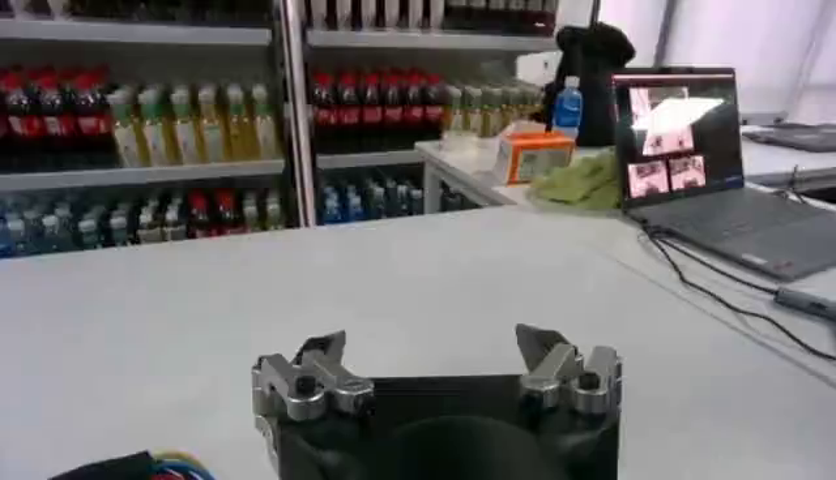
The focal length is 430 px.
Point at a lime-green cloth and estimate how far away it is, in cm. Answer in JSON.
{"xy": [581, 185], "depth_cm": 78.3}
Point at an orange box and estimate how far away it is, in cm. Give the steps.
Pixel: (536, 151)
Edges: (498, 158), (570, 158)
Size in the image = 570 - 498 = 72 px
Real size ≈ 15.3 cm
Distance = focal length * real size / size in the image = 430 * 15.3 / 72 = 91.4 cm
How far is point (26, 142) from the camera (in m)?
1.110
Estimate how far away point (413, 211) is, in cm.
153.9
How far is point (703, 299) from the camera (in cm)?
49.4
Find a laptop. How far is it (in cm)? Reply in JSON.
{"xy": [686, 193], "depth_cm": 79.7}
